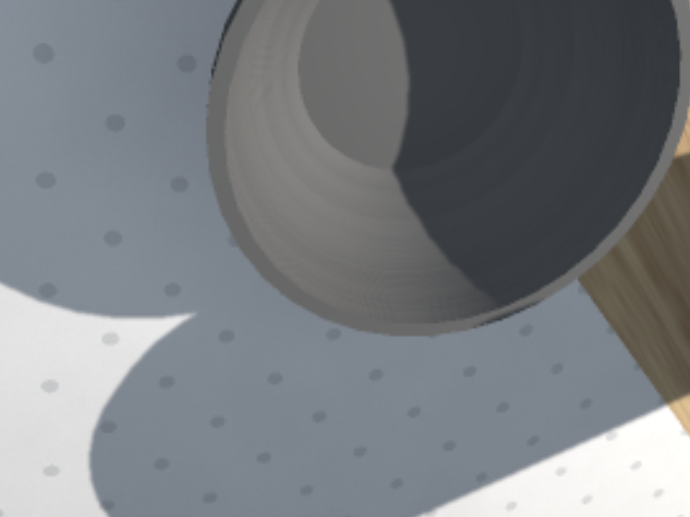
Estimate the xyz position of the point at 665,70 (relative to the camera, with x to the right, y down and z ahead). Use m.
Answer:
(0.059, -0.035, 0.183)

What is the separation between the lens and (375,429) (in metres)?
0.255

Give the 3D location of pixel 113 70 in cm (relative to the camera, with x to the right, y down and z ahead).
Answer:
(-4.2, -3.4, 19.1)

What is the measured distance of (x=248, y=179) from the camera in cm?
18.4

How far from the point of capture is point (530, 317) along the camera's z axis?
9.74 inches

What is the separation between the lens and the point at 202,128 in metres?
0.201

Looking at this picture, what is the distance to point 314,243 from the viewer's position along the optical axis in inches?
7.76

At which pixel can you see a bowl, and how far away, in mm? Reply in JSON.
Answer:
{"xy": [449, 90], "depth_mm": 205}

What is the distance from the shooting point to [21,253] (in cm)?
20.5

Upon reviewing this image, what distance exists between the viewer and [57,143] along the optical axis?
0.195m

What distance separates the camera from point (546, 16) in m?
0.198
